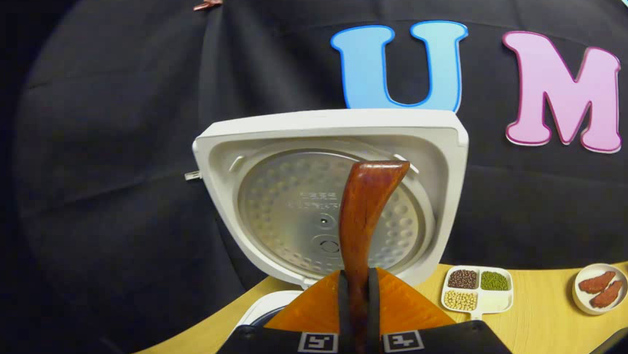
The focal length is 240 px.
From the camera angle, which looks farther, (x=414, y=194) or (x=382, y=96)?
(x=382, y=96)

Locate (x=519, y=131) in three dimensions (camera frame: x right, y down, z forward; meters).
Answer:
(0.432, -0.108, 0.342)

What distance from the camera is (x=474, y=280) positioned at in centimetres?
35.8

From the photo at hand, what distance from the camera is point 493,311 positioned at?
0.262m

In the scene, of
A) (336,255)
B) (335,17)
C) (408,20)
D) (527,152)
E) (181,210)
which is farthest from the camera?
(181,210)

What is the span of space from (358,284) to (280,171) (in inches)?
4.42

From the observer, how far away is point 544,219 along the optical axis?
1.137 feet

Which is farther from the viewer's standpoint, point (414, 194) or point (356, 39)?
point (356, 39)

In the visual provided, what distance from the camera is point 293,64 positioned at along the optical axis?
55.8 centimetres

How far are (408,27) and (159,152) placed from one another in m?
0.910

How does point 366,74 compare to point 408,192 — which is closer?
point 408,192

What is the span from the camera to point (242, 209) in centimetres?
22.5

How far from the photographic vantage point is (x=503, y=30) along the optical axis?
10.74 inches

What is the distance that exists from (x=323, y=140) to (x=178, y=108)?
2.647 ft

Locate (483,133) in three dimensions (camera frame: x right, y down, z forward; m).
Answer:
(0.359, -0.104, 0.392)

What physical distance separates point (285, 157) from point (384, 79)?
422 mm

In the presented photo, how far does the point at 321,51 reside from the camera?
516mm

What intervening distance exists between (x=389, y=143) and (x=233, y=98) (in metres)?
0.648

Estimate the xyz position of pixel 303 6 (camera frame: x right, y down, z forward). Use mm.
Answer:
(-61, -534, 482)

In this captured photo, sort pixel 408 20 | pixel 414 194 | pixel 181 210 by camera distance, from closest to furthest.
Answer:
pixel 414 194, pixel 408 20, pixel 181 210

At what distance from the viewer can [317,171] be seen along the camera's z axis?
0.580 ft

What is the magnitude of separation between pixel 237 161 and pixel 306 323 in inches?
5.91

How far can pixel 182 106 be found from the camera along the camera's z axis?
722 millimetres
